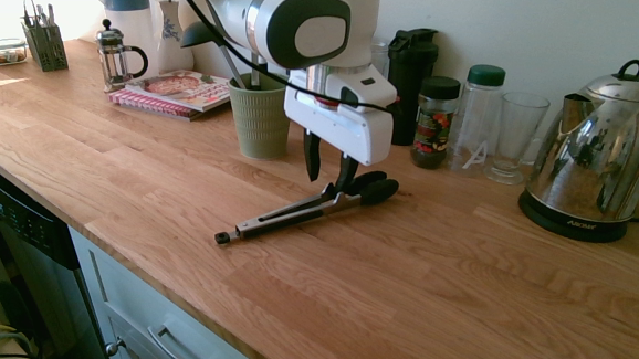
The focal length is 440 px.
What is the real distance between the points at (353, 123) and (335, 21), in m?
0.146
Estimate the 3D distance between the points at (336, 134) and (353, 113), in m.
0.061
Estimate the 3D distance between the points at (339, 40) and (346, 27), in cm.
1.6
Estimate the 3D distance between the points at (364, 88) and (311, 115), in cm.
12.3
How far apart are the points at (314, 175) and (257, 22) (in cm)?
30.7
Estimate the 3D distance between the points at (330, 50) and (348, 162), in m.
0.182
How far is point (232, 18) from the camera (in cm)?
53.8
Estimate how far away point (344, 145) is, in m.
0.622
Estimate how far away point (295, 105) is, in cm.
68.8
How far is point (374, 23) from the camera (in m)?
0.549
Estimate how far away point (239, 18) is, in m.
0.525
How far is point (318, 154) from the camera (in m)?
0.723
